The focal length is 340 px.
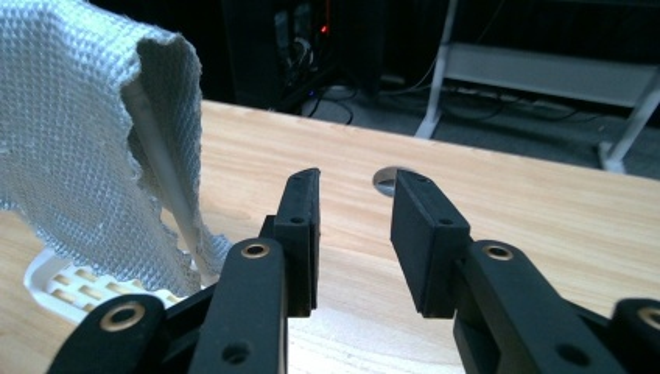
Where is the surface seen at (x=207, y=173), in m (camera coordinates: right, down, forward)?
(-0.126, -0.015, 0.352)

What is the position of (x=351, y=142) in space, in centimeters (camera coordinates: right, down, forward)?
(2.6, -5.2, 38.8)

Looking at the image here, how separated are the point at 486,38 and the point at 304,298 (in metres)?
1.795

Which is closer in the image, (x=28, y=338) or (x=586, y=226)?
(x=28, y=338)

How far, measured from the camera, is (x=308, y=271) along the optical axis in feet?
0.263

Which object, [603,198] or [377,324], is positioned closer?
[377,324]

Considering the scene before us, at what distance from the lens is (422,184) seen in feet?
0.321

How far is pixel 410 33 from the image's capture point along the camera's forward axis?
5.664ft

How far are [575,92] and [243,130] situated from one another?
1386 millimetres

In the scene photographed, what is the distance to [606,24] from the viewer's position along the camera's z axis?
4.507 feet

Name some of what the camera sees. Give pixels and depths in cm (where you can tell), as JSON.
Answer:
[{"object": "rack", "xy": [70, 284], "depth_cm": 23.7}, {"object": "cloth", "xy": [86, 147]}]

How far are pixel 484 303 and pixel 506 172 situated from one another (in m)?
0.316

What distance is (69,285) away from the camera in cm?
23.5

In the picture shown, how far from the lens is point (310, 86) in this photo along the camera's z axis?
175.7cm

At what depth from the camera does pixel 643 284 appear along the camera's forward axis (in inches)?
9.34

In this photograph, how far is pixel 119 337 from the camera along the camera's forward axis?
5.3 cm

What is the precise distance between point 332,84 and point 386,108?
1.287 feet

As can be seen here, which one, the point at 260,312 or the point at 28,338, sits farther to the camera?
the point at 28,338
